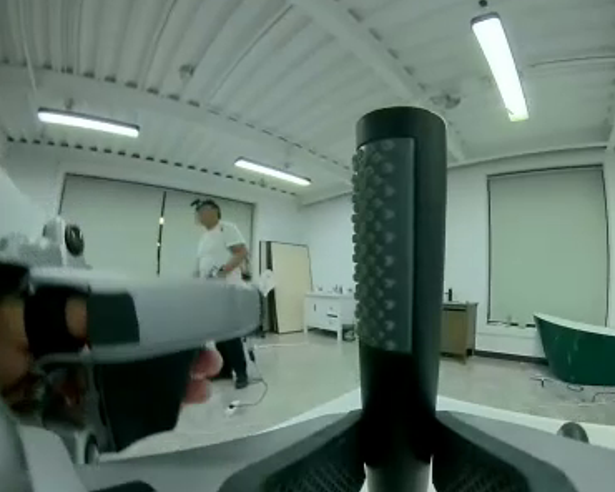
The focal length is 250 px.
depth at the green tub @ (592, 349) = 1.19 m
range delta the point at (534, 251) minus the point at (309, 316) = -2.68 m
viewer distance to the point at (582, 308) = 1.59 m
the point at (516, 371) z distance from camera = 1.89 m
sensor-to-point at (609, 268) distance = 1.38 m
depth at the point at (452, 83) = 1.91 m
